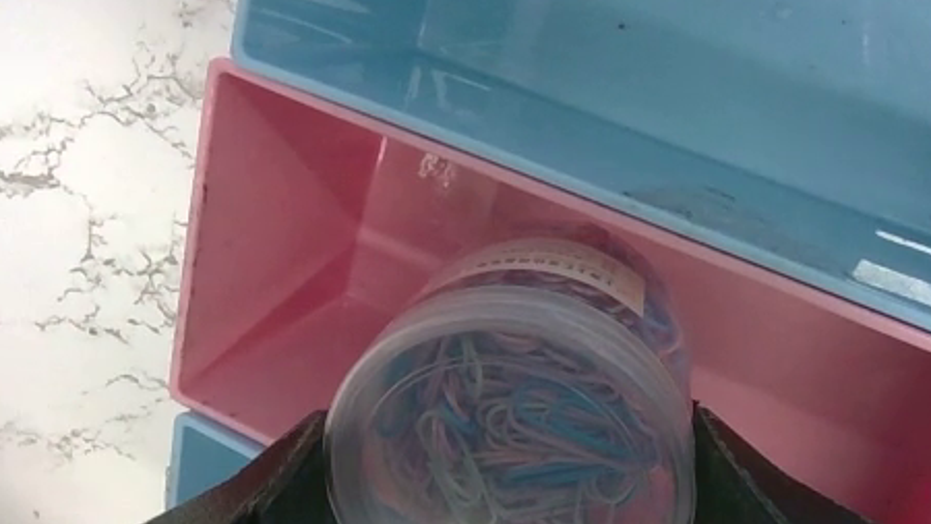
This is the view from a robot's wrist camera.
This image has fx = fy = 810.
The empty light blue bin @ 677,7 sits 10.0 cm from the gripper's fingertips.
